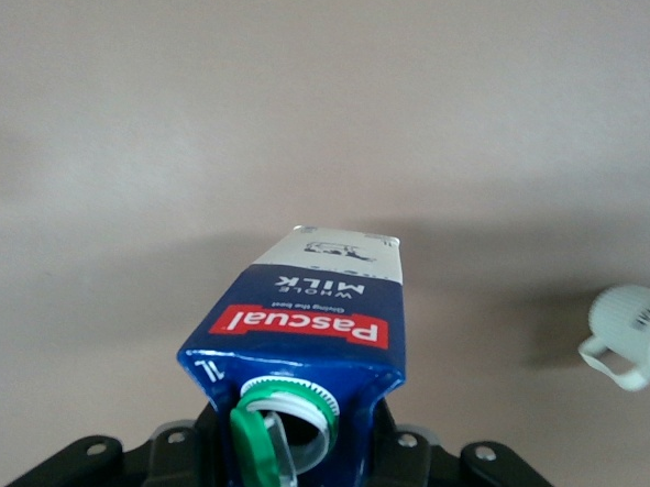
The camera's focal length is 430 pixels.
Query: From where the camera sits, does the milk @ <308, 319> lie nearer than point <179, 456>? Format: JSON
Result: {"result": false}
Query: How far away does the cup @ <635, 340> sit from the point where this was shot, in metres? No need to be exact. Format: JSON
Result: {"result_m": 0.40}
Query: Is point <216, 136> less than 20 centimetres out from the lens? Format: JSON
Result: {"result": false}
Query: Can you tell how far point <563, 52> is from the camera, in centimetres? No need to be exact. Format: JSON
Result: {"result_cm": 43}
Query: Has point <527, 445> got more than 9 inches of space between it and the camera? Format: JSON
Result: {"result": true}
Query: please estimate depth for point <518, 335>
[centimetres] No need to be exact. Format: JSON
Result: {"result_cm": 48}
